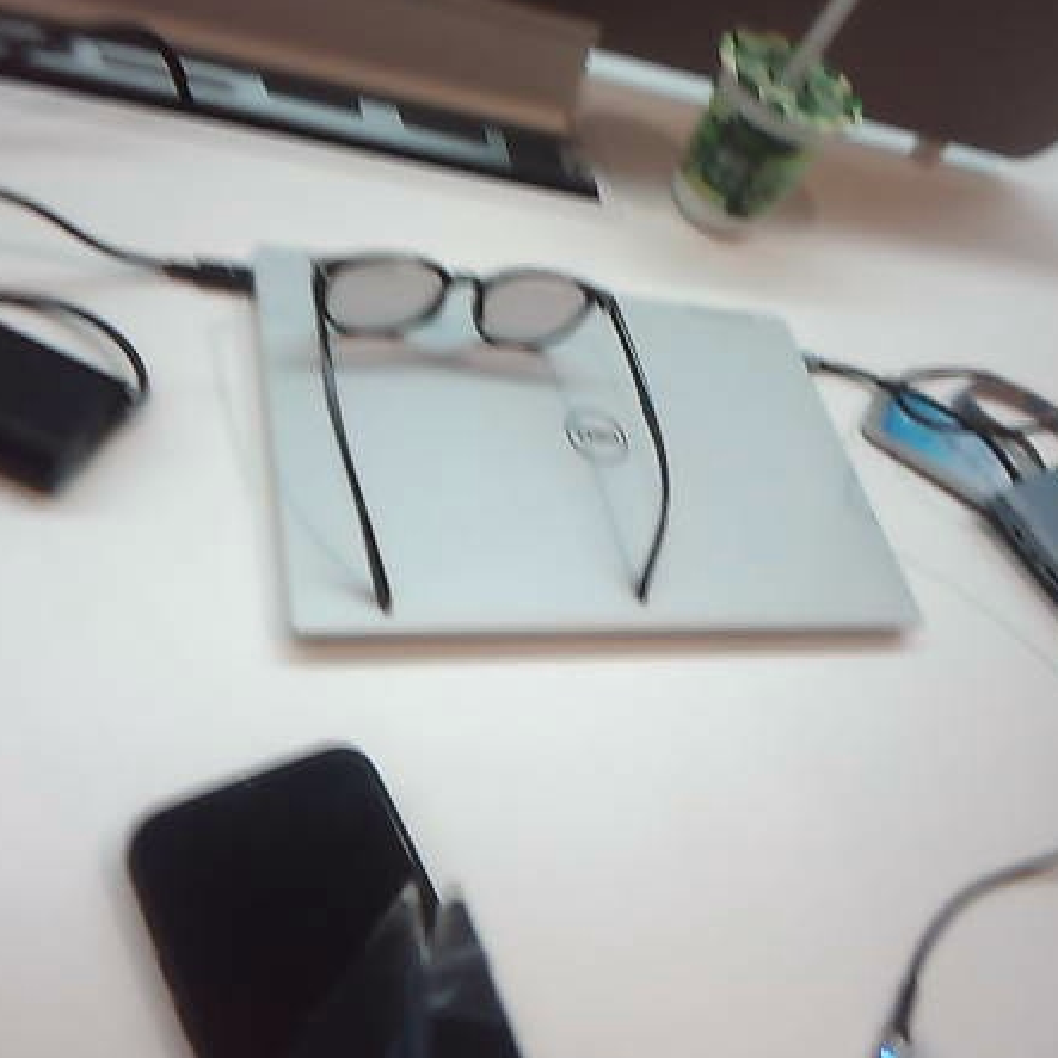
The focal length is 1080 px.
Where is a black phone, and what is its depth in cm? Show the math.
Pixel: (292, 913)
Endpoints: (161, 965), (419, 864)
Size in the image = √((419 - 161)² + (965 - 864)²) = 277 px
True size ≈ 8.0 cm
Distance = focal length · true size / size in the image = 1080 · 8.0 / 277 = 31.2 cm
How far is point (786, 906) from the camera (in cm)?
40.4
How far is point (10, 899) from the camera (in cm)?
30.9
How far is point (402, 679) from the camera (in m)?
0.399
